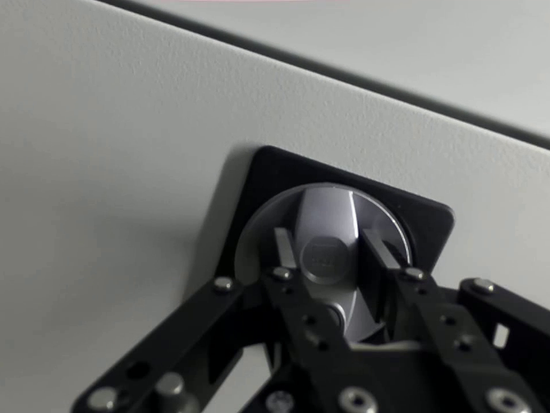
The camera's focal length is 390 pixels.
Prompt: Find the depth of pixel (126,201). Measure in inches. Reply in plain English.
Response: Pixel (126,201) sits 7.0 in from the camera.

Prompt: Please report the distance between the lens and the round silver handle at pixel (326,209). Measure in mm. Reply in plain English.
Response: From the lens, the round silver handle at pixel (326,209) is about 168 mm away.

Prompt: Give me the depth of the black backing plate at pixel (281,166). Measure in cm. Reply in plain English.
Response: The depth of the black backing plate at pixel (281,166) is 17.6 cm.

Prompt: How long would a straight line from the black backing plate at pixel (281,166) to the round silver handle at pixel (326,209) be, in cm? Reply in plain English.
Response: The Euclidean distance from the black backing plate at pixel (281,166) to the round silver handle at pixel (326,209) measures 2.8 cm.

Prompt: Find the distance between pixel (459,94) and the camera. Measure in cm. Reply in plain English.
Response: The estimated depth of pixel (459,94) from the camera is 17.5 cm.

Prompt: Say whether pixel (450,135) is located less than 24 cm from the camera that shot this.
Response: yes

